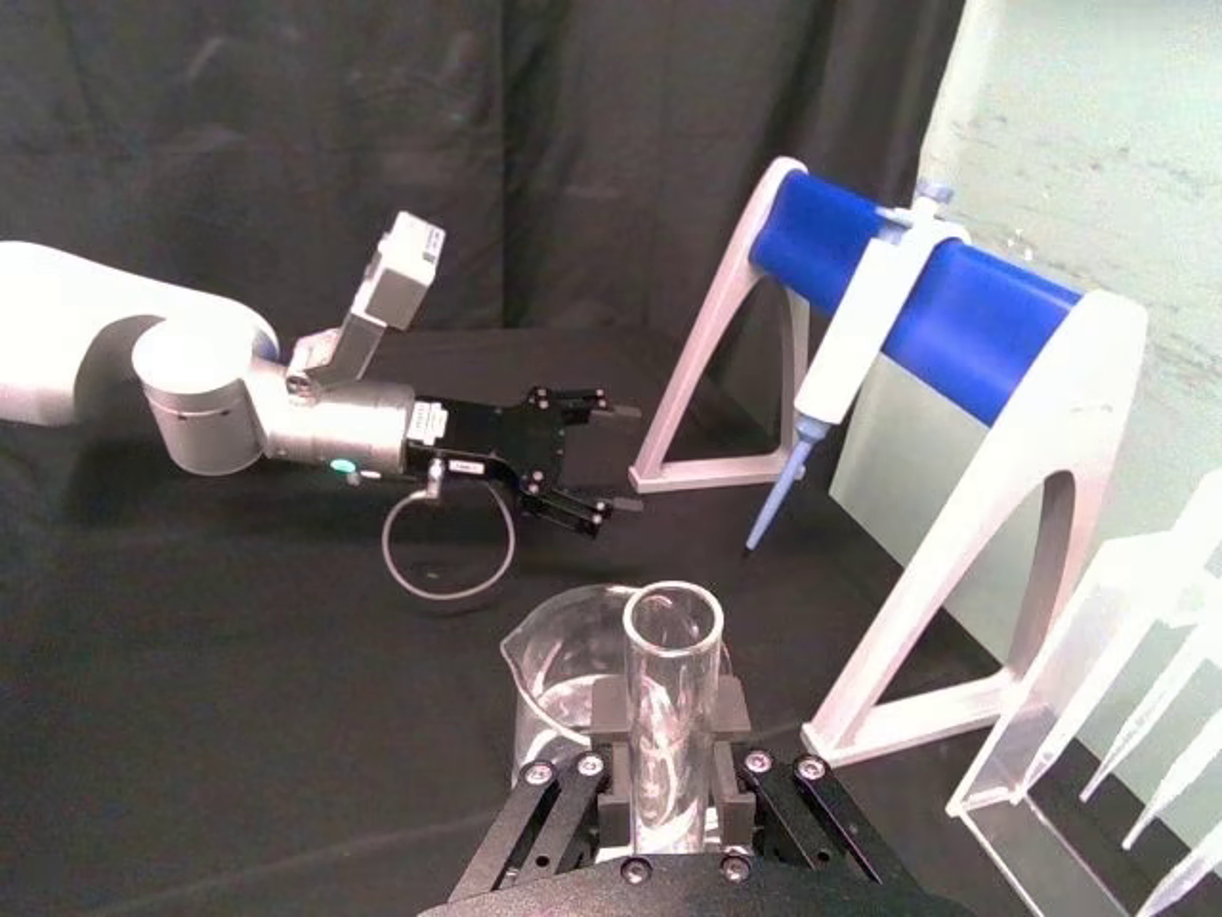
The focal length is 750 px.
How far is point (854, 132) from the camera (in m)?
0.85
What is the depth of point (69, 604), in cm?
46.1
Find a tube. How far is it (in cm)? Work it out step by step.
Location: (676, 688)
Endpoints: (629, 717), (713, 717)
Apparent size = 713 - 629 = 84 px
Real size ≈ 1.6 cm
Distance = focal length · real size / apparent size = 750 · 1.6 / 84 = 14.3 cm
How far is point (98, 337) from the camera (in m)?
0.42
